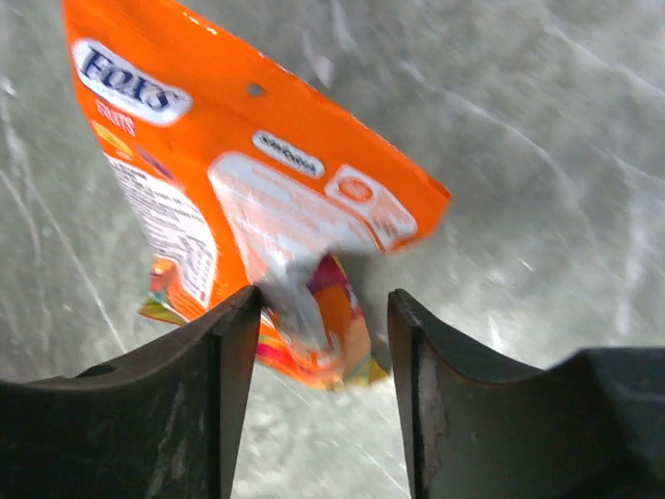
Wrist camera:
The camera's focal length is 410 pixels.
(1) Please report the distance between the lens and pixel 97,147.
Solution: Approximately 0.222 m.
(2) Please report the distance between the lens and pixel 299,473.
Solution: Approximately 0.249 m.
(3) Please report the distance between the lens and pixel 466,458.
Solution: Approximately 0.065 m.
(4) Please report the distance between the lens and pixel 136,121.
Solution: Approximately 0.124 m.
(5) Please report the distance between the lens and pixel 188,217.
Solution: Approximately 0.143 m.
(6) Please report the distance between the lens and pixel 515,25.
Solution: Approximately 0.139 m.
